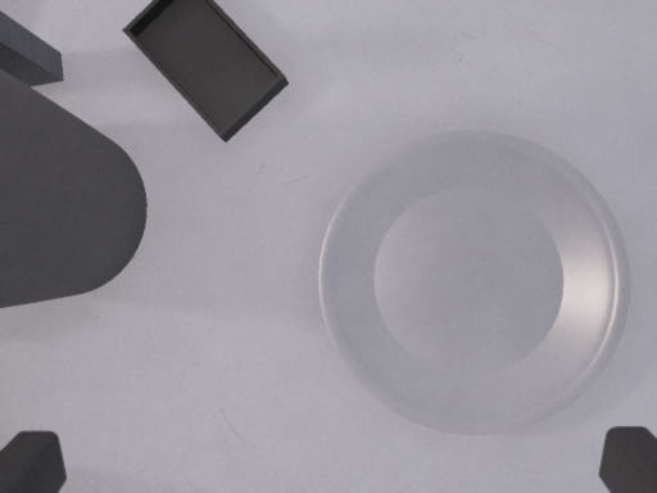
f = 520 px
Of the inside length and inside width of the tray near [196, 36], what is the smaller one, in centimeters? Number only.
3.8
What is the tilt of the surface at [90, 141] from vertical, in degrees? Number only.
4
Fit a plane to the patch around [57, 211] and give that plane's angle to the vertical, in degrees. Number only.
2
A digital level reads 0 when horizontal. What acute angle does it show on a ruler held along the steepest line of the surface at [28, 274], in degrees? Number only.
88
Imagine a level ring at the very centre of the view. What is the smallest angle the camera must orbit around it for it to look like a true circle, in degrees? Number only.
7
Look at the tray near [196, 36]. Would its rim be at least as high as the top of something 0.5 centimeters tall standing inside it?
yes
